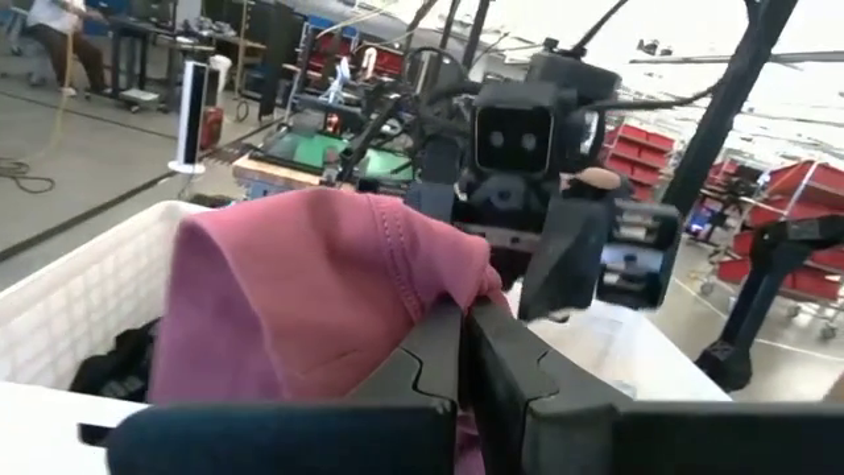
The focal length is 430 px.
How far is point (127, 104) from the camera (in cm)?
477.7
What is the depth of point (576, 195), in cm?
23.1
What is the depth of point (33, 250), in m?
2.176
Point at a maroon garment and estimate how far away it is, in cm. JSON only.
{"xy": [429, 285], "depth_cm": 10.6}
